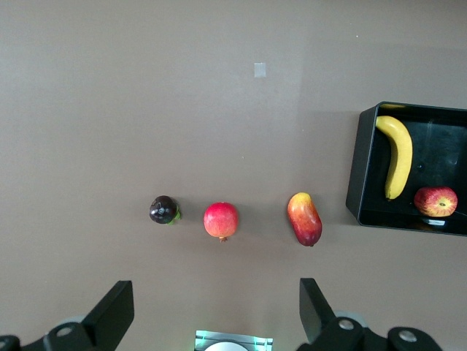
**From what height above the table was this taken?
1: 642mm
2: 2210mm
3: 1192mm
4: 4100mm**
1

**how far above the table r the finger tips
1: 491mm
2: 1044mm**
1

